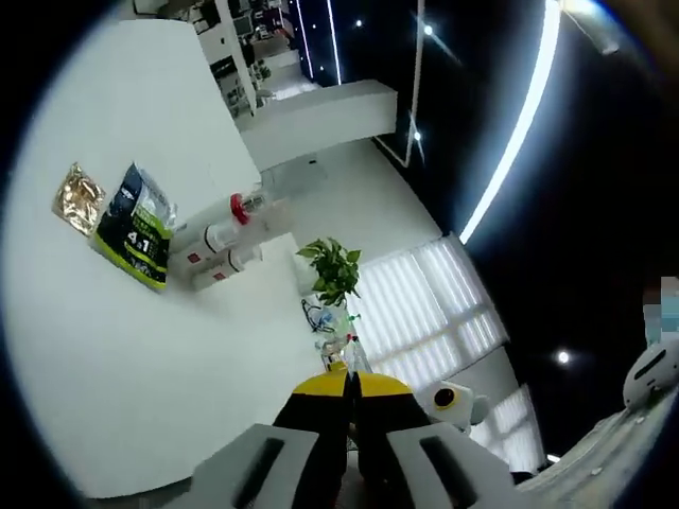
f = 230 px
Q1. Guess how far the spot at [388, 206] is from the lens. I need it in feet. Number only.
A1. 10.4

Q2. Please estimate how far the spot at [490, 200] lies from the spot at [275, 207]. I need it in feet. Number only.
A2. 6.9

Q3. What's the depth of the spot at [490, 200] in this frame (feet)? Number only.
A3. 5.7

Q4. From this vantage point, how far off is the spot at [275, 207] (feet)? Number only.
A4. 0.9

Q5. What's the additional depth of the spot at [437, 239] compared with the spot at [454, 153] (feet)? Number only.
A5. 2.0

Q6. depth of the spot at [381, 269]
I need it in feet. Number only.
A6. 9.1

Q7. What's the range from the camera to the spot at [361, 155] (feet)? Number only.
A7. 12.0

